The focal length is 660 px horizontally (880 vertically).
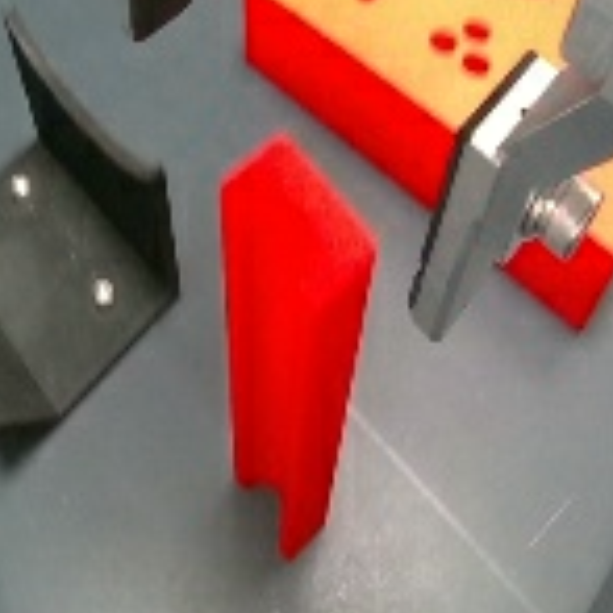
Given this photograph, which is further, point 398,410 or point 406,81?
point 406,81

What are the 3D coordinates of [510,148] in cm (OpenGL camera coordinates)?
(3.2, 1.9, -10.6)

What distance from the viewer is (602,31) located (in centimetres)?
9.6

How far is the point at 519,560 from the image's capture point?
0.956ft

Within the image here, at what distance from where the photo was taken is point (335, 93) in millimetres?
370

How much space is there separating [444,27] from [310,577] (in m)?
0.23

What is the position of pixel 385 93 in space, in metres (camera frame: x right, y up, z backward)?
(0.041, 0.084, -0.343)

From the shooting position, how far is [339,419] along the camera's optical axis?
22.0 centimetres

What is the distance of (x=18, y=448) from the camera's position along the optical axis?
0.968 feet

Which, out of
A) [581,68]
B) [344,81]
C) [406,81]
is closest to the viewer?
[581,68]

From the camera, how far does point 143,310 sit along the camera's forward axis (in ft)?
1.06

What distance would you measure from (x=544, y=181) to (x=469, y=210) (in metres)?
0.01

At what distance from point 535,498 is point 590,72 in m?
0.23

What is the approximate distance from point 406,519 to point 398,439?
0.03 m

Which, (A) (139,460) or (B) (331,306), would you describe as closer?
(B) (331,306)

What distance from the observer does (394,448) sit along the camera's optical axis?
1.014 feet

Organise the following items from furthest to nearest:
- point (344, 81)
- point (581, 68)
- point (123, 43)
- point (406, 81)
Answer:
point (123, 43) > point (344, 81) > point (406, 81) > point (581, 68)

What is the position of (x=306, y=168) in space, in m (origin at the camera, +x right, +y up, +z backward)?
(0.000, 0.028, -0.176)

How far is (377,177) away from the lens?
0.38m

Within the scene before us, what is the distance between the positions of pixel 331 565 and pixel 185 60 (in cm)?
25.1

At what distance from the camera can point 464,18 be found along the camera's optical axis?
36.0cm

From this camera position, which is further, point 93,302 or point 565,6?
point 565,6

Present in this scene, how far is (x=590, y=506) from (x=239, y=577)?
0.512 ft
